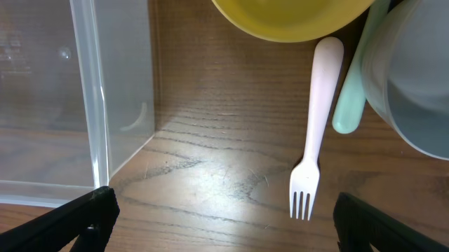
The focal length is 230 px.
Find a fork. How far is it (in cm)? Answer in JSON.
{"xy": [327, 58], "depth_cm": 17.6}
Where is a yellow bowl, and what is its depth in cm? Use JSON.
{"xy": [278, 20], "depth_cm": 17.7}
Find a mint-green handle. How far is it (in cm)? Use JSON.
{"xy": [348, 112], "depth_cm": 18.4}
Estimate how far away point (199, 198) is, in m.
0.235
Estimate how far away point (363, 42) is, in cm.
16.8
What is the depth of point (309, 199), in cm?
21.6
